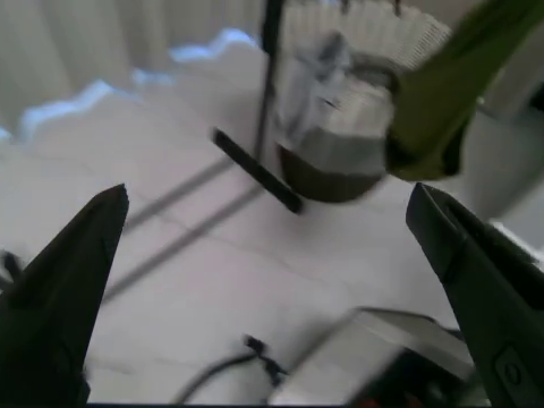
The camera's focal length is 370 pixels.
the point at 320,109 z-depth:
0.779 meters.
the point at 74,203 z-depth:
1.035 meters.
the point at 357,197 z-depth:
1.135 meters.
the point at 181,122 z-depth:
1.278 meters.
